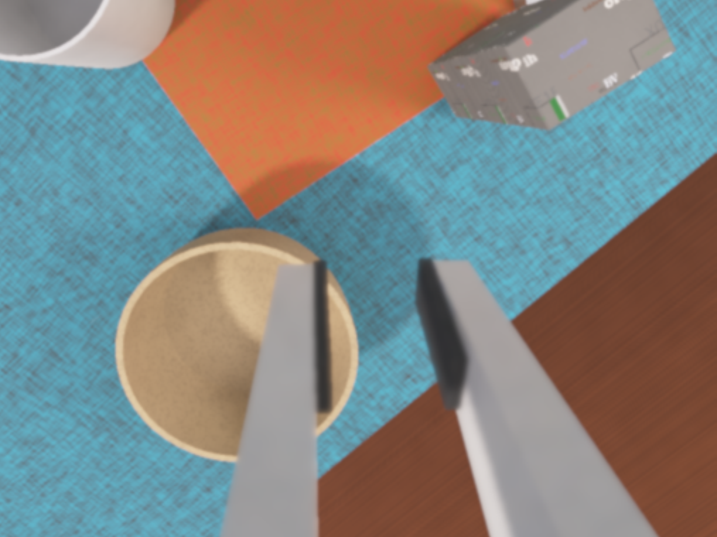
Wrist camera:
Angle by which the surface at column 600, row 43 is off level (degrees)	0 degrees
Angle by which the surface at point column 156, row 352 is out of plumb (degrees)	11 degrees
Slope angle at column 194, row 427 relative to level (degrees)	88 degrees
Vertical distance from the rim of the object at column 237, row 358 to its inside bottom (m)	0.059 metres
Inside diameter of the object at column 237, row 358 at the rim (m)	0.131 metres
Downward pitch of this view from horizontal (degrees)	70 degrees
